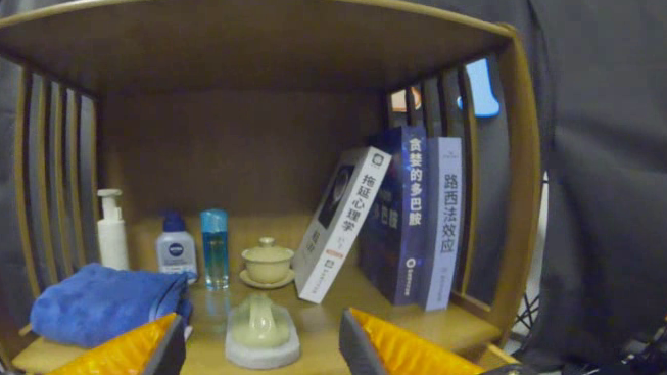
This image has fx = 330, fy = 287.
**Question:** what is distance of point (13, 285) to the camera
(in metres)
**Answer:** 0.446 m

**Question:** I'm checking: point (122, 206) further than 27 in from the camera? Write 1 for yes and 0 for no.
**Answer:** 0

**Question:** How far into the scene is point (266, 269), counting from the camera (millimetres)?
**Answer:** 479 mm

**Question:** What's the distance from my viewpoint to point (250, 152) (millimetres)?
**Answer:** 576 mm

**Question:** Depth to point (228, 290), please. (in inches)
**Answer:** 18.8 in

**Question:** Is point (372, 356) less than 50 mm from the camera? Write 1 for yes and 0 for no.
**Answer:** 0

